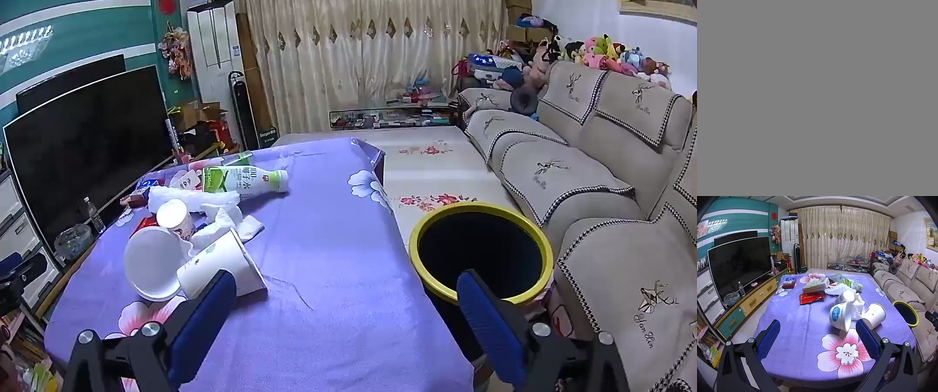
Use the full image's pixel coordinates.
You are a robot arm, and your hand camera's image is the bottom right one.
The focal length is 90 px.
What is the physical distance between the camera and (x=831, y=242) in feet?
8.403

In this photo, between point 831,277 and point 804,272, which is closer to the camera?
point 831,277

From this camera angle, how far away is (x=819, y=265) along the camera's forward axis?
116.21 inches

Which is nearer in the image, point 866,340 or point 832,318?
point 866,340

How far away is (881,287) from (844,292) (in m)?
1.797

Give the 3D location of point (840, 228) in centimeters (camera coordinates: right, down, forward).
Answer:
(71.7, -202.9, 222.7)

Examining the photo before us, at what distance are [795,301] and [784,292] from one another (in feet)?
0.351

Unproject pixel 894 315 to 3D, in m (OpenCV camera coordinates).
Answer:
(0.346, 0.088, 0.297)

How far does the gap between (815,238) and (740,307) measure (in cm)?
269.7

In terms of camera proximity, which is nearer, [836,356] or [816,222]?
[836,356]

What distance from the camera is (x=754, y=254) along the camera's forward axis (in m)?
1.384

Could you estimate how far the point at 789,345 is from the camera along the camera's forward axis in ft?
0.742

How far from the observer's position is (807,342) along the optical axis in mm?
238

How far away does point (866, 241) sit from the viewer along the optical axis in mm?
2227

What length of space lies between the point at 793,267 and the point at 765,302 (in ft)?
4.629

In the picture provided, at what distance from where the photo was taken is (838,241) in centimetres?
248.1

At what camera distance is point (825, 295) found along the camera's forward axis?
435 millimetres
